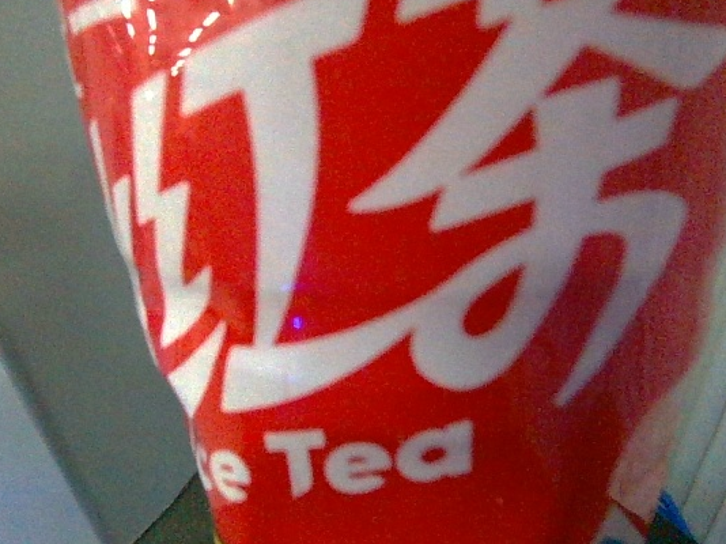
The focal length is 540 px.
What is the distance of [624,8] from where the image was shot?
0.066 m

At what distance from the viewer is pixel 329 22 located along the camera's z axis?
63 millimetres

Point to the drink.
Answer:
(422, 208)

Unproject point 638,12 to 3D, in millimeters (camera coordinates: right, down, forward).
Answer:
(34, -32, 67)

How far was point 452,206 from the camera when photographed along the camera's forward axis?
2.62 inches

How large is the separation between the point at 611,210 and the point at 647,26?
23mm

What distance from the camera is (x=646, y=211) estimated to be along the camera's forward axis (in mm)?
76

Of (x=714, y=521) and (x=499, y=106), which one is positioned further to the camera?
(x=714, y=521)

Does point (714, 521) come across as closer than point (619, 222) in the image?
No

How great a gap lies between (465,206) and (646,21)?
32 millimetres

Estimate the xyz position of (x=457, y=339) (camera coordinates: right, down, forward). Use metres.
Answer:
(0.012, 0.008, 0.069)

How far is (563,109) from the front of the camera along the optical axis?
67 millimetres

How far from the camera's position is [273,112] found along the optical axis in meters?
0.066

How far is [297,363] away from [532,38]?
49 millimetres

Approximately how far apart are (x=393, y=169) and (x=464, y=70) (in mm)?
14

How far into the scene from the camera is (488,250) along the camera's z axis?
0.223 feet

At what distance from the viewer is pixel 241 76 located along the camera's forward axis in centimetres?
6.7
